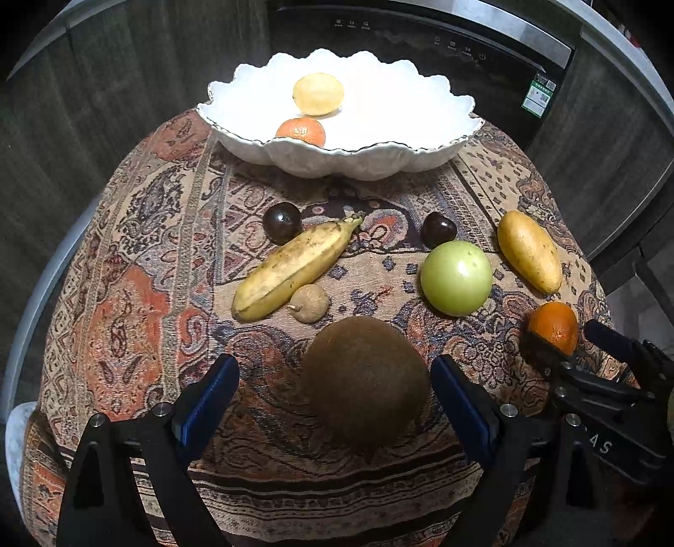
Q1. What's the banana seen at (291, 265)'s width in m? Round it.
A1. 0.03 m.

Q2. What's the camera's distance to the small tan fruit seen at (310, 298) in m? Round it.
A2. 0.15 m.

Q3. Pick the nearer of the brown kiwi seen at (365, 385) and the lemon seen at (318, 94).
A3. The brown kiwi.

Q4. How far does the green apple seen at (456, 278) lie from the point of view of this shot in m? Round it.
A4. 0.14 m.

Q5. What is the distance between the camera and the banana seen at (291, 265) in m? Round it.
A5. 0.15 m.

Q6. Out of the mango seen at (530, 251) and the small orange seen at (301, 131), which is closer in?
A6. The mango.

